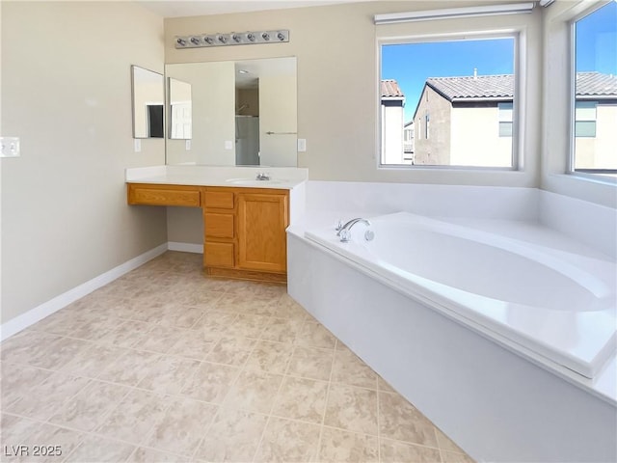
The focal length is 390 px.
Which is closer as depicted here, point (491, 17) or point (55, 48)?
point (55, 48)

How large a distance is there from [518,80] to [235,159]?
2.56 meters

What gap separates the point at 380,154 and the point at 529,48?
1.40 meters

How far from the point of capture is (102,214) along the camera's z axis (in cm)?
308

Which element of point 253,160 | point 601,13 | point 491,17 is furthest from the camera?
point 253,160

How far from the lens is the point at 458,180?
10.9ft

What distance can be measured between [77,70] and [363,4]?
230cm

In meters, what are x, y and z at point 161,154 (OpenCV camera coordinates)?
(-1.46, -0.76, 3.86)

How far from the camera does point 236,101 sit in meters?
3.64

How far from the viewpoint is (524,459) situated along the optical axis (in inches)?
46.9

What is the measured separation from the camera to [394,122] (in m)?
3.48

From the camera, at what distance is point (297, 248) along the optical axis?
2.80 meters

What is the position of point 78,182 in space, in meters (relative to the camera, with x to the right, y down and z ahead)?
(-1.65, -0.35, 2.79)

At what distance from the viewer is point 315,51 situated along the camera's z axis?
3.42m

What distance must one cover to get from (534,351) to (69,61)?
312cm

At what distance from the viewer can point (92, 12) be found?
2.82 m

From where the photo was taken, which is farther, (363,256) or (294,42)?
(294,42)

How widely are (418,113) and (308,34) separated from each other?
1.20 metres

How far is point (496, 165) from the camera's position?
333cm

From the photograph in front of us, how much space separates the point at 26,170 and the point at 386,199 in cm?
264

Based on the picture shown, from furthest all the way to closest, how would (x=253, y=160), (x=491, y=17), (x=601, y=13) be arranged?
(x=253, y=160)
(x=491, y=17)
(x=601, y=13)

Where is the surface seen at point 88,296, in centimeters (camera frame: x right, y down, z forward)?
(-163, 48, 288)

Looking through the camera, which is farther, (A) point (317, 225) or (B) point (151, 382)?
(A) point (317, 225)
